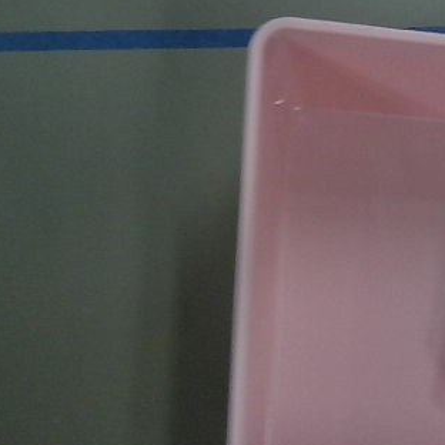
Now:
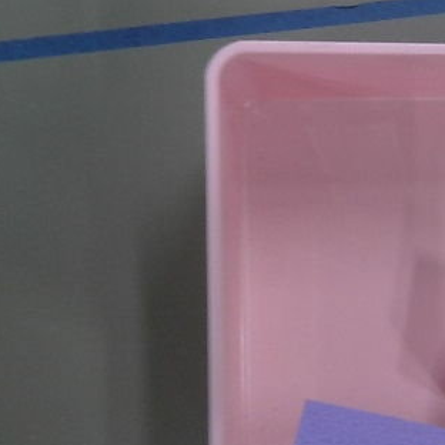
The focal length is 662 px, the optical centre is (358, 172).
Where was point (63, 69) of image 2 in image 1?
[126, 67]
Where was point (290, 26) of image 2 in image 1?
hidden
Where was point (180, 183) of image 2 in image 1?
[224, 185]
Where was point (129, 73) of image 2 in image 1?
[187, 76]
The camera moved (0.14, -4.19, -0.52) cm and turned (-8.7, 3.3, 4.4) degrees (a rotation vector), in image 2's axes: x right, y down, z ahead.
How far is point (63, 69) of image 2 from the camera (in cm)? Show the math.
Match in image 1: (126, 67)
Lens distortion: small
With the camera's turn undone = (126, 67) rotated by (8.7, -3.3, -4.4) degrees = (61, -22)
Parallax in y = -22 - 69 = -91 px
Pixels from centre = -22 - 172 = -194 px
Depth = (focal length * move down - pixels from centre * move ahead) / parallax = (662 * (-4.19) - (-194) * (-0.52)) / (-91) = (-2773.78 - 100.88) / (-91) = -2874.66 / (-91) = 31.6 cm
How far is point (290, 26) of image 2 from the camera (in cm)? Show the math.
Match in image 1: hidden, so can't triangulate
Depth: about 32.9 cm
